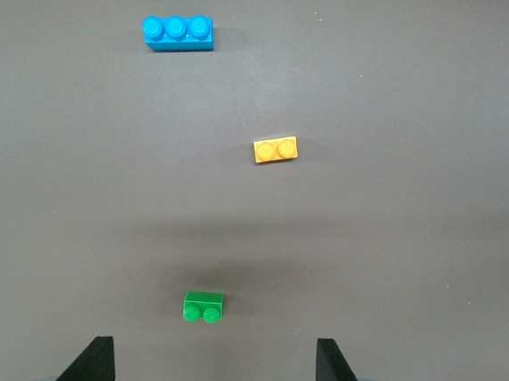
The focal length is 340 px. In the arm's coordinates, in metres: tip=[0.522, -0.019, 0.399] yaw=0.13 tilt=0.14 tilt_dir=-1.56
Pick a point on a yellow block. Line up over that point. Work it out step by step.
Yellow block: pixel (274, 150)
Spot straight below the gripper: (236, 198)
Error right in the image ~ 0.059 m
Error up in the image ~ 0.077 m
Image right, in the arm's axes = (cos(yaw), sin(yaw)) = (cos(0.13), sin(0.13)) = (0.992, 0.130)
Image up, in the arm's axes = (-sin(yaw), cos(yaw)) = (-0.130, 0.992)
Move = error right * image right + error up * image up = 0.059 * (0.992, 0.130) + 0.077 * (-0.130, 0.992) = (0.049, 0.084) m
New position = tip + move = (0.522, -0.019) + (0.049, 0.084) = (0.571, 0.065) m
Length of the move = sqrt(0.049**2 + 0.084**2) = 0.097 m
Lined up before the move (within 0.02 m)? 0.097 >= 0.02, so no
